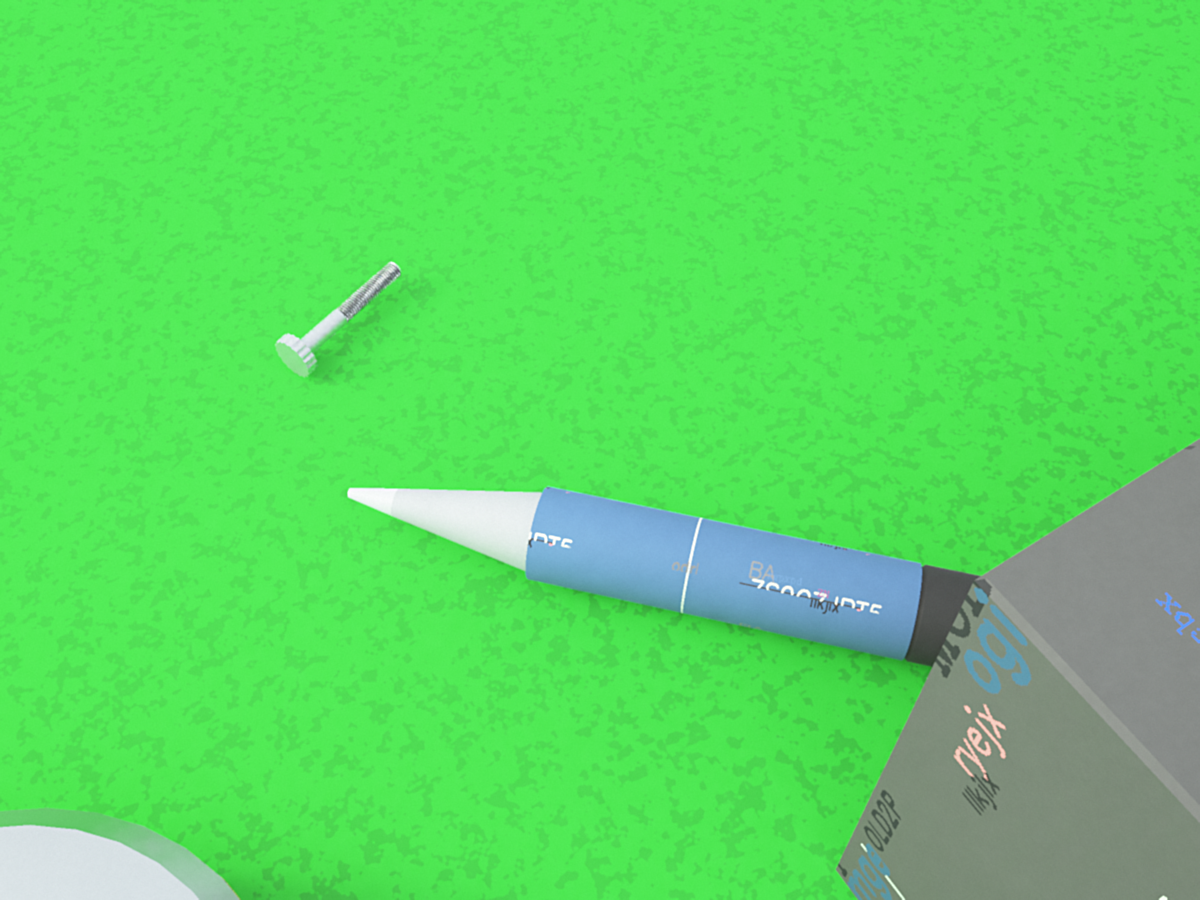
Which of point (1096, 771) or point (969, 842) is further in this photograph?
point (969, 842)

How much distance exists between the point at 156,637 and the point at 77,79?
0.550ft

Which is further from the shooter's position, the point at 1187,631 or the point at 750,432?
the point at 750,432

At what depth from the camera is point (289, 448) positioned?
10.36 inches

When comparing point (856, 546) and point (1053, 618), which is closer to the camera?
point (1053, 618)

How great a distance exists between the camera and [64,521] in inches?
9.95

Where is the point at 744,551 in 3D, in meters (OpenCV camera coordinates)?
(0.026, 0.018, 0.228)

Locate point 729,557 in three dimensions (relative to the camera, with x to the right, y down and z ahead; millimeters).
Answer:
(23, 19, 228)

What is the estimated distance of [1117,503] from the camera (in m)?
0.139

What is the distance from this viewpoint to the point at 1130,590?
0.133 meters

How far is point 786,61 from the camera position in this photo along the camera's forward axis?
335 mm

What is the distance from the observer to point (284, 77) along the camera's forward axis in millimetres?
331

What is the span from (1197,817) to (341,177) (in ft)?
0.803

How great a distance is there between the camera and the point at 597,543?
231 millimetres

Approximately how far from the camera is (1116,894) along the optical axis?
5.45 inches

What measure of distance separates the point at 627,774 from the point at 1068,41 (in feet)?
0.770
